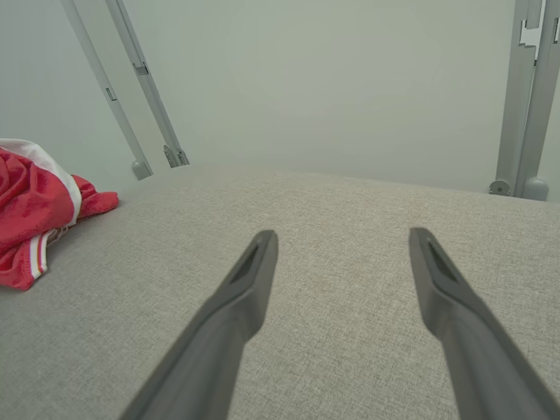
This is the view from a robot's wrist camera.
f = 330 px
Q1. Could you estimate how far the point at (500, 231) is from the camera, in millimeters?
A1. 263

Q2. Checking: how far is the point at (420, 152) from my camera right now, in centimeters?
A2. 63.2

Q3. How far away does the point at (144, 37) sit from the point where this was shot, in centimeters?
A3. 97.3

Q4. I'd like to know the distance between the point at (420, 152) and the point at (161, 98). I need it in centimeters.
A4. 80.9

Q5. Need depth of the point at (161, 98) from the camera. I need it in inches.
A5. 42.3

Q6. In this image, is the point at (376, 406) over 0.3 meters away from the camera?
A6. no

